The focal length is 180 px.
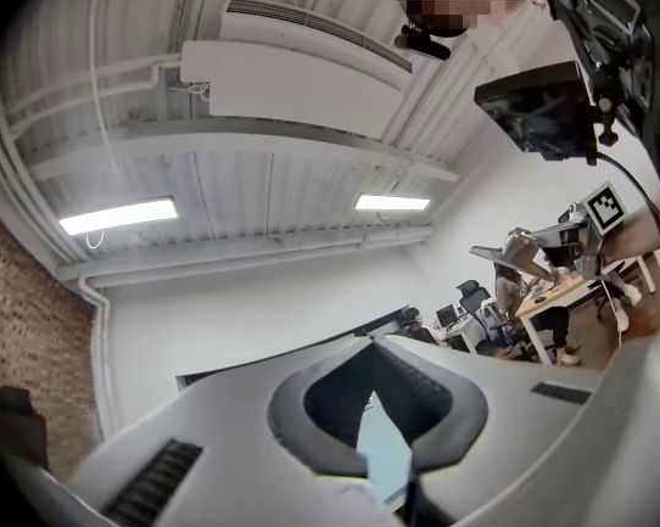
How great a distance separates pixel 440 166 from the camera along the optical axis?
208.7cm

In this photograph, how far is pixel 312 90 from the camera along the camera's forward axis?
0.913m

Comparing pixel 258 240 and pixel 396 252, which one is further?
pixel 396 252

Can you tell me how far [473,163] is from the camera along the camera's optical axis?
2035 mm

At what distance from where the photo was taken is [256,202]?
2008mm

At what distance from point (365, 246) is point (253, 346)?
6.580 feet

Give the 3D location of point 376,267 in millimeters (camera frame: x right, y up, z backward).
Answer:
(830, -71, -3175)

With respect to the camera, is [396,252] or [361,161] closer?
[361,161]

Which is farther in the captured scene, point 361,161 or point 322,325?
point 322,325

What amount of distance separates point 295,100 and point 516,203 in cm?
301.4

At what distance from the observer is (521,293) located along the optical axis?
1.146m

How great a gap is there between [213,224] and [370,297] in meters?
2.434

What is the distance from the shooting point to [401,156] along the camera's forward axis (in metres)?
1.689

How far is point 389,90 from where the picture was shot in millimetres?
983

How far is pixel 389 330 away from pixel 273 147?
2936mm

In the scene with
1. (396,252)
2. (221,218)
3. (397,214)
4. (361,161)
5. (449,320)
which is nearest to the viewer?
(361,161)

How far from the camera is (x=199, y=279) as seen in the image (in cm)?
223.9

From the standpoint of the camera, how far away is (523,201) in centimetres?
162.5

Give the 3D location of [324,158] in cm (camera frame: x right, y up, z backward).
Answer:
(-8.4, 110.5, -176.4)

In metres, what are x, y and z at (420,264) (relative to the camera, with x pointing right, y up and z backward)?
(1.768, -0.046, -3.304)

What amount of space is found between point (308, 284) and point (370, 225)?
1533 mm

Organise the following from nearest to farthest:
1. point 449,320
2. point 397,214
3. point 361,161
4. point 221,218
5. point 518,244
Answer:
point 518,244 → point 361,161 → point 221,218 → point 449,320 → point 397,214

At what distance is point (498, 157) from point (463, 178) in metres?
0.659
